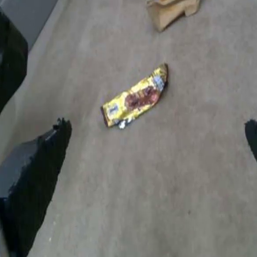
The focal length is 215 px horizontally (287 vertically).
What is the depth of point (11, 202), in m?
0.074
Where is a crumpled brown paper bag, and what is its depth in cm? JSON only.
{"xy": [178, 0], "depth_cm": 65.0}
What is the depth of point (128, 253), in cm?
42.8
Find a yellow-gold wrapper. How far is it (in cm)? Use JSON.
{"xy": [135, 97], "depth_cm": 58.3}
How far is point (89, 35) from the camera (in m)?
0.848
